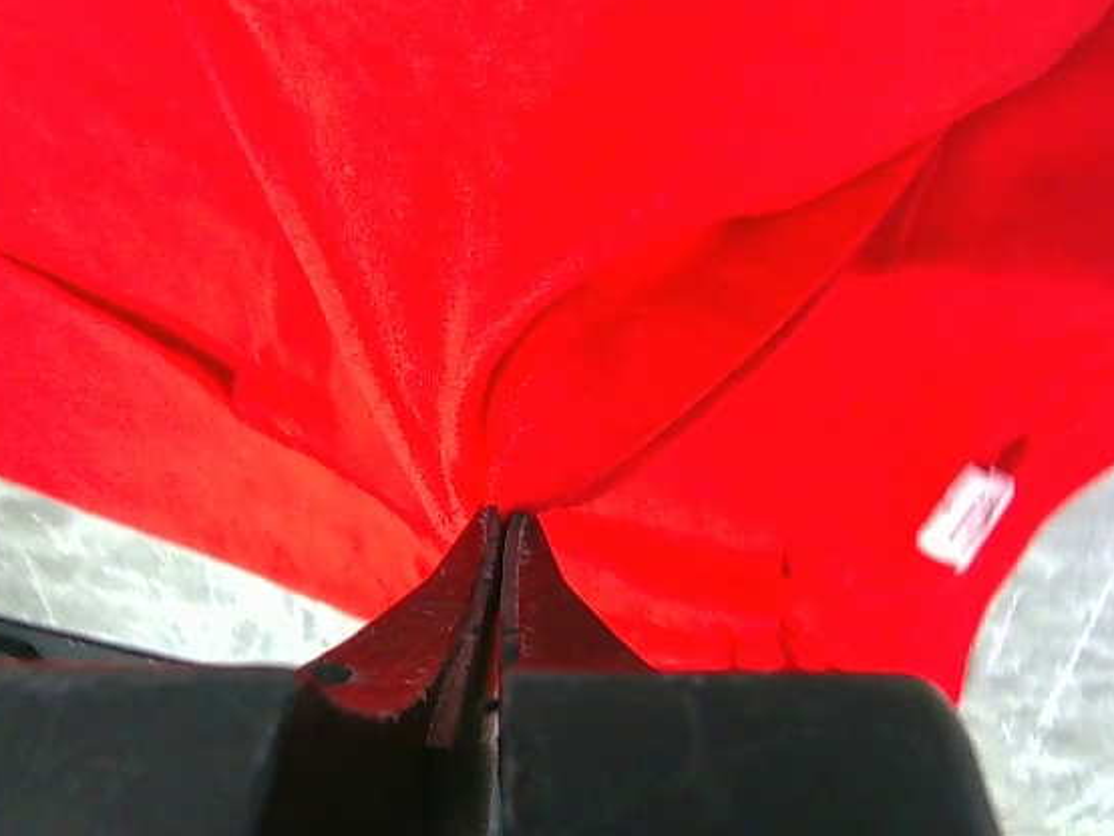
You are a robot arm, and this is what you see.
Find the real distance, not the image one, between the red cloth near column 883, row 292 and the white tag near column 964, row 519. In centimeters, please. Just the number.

6.6

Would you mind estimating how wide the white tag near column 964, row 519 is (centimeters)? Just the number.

1.5

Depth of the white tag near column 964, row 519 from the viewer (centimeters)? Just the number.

21.0

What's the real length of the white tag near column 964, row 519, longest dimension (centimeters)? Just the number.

2.8

